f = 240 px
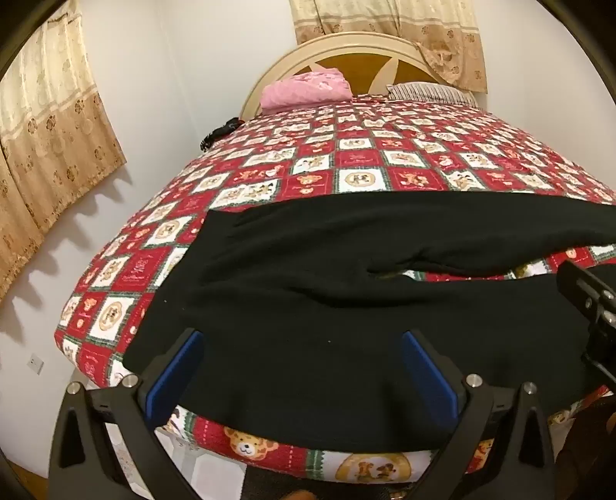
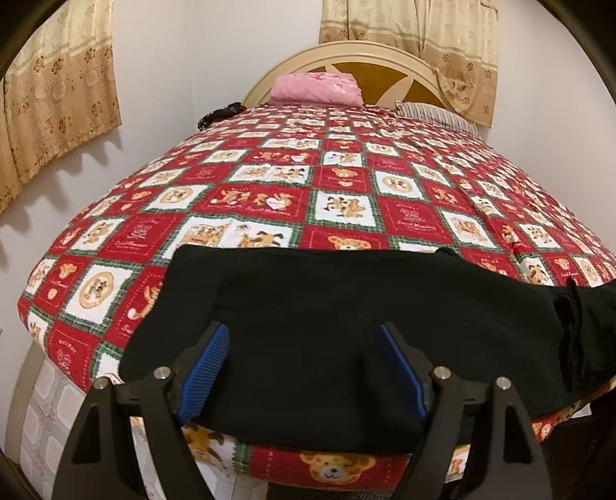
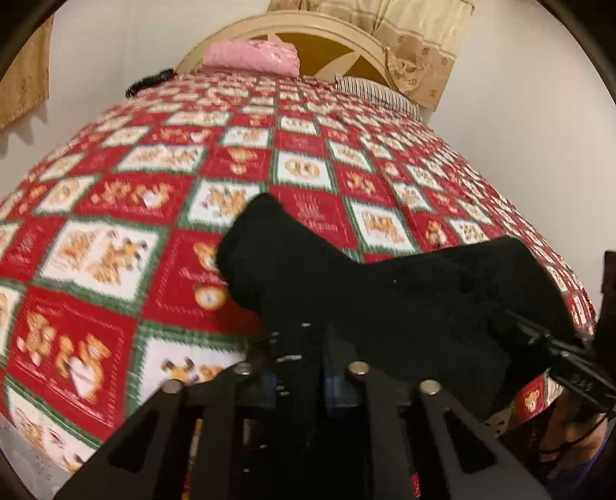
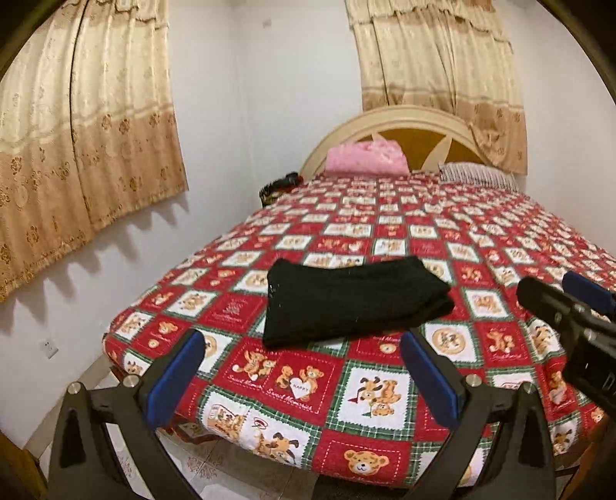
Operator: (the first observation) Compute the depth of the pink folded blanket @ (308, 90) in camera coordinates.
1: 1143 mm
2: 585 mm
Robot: 1
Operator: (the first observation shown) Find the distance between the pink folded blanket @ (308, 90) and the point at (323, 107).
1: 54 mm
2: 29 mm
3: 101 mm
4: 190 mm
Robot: 4
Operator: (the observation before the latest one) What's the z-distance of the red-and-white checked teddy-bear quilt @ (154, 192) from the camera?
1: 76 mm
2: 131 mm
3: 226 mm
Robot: 3
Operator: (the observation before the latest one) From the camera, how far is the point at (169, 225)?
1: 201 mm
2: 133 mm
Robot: 1
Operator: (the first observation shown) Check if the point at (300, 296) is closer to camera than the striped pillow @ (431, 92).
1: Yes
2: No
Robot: 1
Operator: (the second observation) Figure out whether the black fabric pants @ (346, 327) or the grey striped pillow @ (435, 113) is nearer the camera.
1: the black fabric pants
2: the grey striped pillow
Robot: 1
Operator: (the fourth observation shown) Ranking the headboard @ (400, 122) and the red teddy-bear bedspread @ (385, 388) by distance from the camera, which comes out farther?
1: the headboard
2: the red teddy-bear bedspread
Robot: 1
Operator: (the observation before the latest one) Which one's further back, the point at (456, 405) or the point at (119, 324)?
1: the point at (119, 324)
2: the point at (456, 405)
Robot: 1
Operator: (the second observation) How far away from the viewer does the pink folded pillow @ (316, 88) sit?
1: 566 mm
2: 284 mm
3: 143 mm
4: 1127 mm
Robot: 4
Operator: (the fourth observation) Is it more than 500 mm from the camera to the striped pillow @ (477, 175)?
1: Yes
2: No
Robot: 1
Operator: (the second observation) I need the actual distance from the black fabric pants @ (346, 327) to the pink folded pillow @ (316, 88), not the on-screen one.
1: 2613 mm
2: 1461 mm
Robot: 2
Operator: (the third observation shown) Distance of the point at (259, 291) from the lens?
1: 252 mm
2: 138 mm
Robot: 2
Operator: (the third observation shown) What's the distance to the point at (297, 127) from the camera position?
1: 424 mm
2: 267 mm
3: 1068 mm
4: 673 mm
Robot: 1
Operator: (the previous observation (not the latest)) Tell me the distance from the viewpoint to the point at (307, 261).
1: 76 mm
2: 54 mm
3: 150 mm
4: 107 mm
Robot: 3
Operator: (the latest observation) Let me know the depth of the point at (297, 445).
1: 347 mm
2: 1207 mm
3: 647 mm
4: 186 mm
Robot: 4
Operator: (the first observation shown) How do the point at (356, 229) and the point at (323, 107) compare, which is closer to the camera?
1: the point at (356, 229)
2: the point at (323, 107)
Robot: 1
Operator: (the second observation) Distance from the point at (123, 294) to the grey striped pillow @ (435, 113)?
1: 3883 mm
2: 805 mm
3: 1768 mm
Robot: 3
